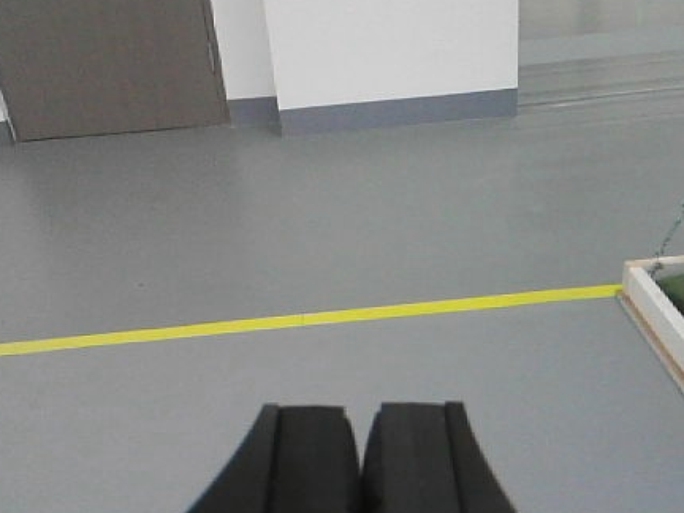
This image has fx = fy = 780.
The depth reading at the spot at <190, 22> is 3.2 metres.
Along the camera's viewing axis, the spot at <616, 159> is 2.6 metres out.
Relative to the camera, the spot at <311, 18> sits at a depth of 2.9 metres.
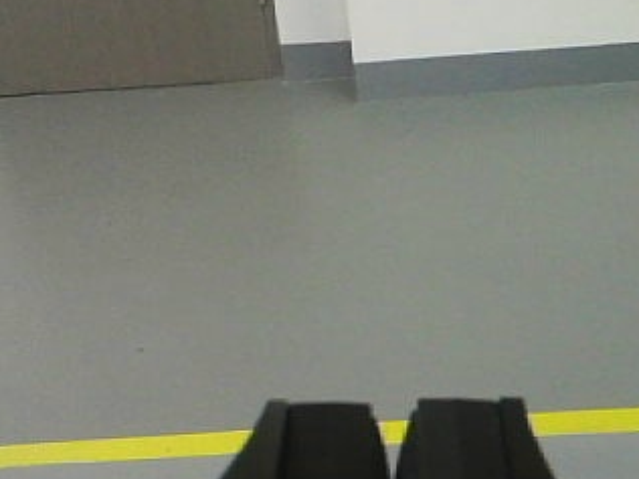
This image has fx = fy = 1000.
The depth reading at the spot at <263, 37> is 3.0 metres.
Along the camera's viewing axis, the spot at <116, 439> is 1.6 metres out.
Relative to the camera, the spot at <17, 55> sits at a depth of 3.1 metres.
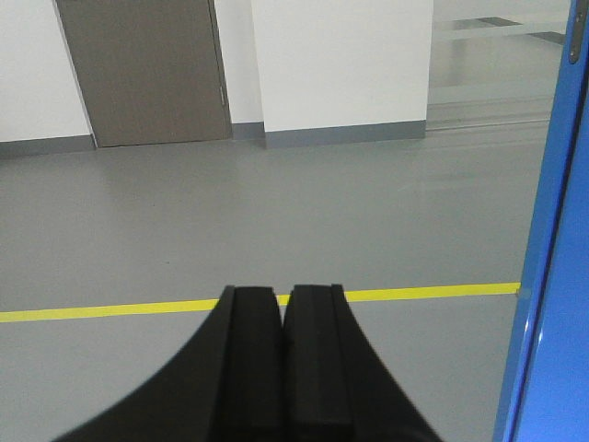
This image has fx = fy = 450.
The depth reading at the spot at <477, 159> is 2.4 metres.
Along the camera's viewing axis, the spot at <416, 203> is 2.0 metres out.
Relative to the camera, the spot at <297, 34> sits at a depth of 2.5 metres.
